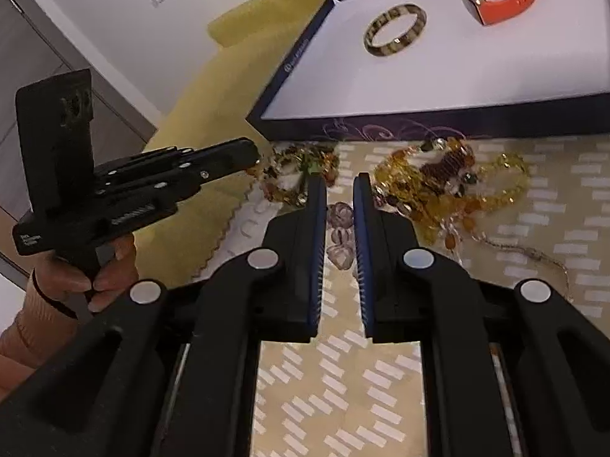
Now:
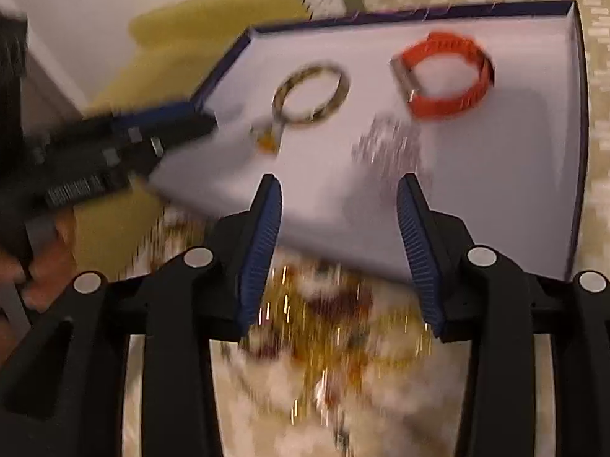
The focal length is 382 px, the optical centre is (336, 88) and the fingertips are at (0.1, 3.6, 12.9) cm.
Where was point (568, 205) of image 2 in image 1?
out of view
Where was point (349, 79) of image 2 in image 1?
[424, 12]
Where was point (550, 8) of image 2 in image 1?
out of view
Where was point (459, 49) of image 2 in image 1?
out of view
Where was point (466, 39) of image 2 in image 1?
out of view
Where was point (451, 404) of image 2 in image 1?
[560, 221]
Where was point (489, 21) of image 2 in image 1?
out of view
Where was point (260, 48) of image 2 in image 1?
[344, 7]
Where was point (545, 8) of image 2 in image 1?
out of view
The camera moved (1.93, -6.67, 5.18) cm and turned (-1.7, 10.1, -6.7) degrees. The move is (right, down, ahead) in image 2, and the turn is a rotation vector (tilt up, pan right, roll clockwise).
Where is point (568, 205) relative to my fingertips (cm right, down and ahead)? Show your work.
Same point in image 1: out of view, so can't triangulate
Depth by eye ~ 14.6 cm
Right of the camera ~ 10.6 cm
Down from the camera ~ 5.4 cm
From the fingertips = (right, down, depth) - fingertips = (10.6, 5.4, 14.6) - (0.1, 3.6, 12.9) = (10.5, 1.8, 1.7) cm
Is that point where the fingertips would close? no
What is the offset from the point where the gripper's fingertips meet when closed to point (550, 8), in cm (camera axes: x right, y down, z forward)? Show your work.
Same point in image 1: out of view, so can't triangulate
Depth by eye ~ 22.1 cm
Right of the camera ~ 14.2 cm
Down from the camera ~ -5.3 cm
From the fingertips = (right, down, depth) - fingertips = (14.2, -5.3, 22.1) - (0.1, 3.6, 12.9) = (14.1, -8.9, 9.2) cm
Is that point where the fingertips would close? no
